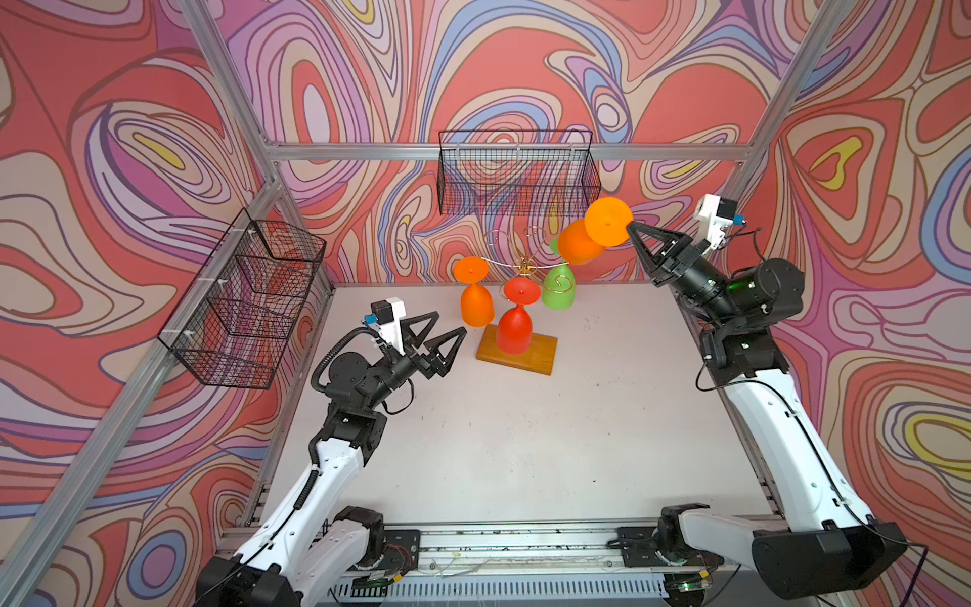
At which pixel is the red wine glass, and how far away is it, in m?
(514, 324), 0.799 m
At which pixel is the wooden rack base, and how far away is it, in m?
(540, 356), 1.043 m
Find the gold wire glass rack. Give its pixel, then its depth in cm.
(534, 237), 116.0 cm
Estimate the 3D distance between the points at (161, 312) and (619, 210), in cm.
77.0
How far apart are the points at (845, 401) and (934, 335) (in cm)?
18.7
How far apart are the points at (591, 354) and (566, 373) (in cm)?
10.4
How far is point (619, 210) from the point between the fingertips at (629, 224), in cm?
2.6
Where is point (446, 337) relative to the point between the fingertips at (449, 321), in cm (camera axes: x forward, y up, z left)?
-6.2, -2.5, -0.2
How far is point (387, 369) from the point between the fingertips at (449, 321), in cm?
13.9
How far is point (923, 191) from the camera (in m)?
0.57
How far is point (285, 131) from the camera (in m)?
0.90
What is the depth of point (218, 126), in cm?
78.5
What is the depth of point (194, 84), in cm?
72.3
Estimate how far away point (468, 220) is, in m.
1.11
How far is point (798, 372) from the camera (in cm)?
80.3
